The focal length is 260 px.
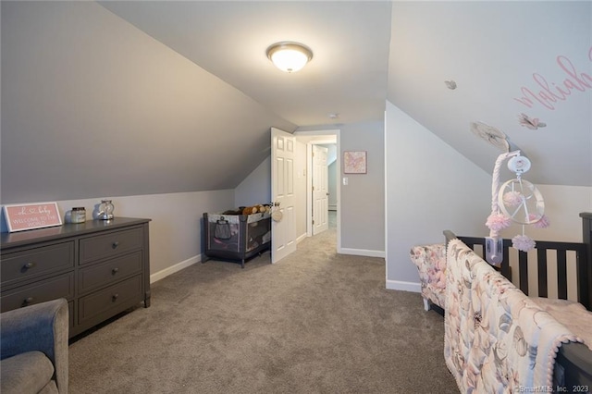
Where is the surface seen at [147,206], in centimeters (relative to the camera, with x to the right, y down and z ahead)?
(-171, 11, 305)

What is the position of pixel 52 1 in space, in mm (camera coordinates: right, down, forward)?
(-1145, -919, 1243)

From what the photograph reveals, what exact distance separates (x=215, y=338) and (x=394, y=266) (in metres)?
1.90

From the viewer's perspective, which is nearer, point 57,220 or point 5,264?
point 5,264

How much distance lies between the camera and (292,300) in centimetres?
260

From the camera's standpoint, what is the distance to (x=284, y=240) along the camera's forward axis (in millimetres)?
4027

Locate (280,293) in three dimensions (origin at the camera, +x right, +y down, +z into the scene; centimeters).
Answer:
(-16, 100, 275)

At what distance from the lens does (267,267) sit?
3.55 metres

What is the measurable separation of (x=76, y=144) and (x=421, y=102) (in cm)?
266

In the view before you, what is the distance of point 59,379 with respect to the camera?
1.15 m

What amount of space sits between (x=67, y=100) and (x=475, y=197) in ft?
11.1

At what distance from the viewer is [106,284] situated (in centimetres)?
208

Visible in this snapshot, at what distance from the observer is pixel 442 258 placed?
2.21m

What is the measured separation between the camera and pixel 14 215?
1.92 metres

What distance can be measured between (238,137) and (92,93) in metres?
1.80

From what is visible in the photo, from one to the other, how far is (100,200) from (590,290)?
3778 millimetres

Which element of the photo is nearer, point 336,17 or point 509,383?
point 509,383

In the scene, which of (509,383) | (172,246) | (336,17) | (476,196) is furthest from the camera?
(172,246)

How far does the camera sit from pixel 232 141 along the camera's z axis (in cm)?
338

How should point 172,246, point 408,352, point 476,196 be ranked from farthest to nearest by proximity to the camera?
point 172,246
point 476,196
point 408,352

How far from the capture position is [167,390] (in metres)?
1.48

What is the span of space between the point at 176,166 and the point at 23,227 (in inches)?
53.1

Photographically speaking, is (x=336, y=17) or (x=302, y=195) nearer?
(x=336, y=17)
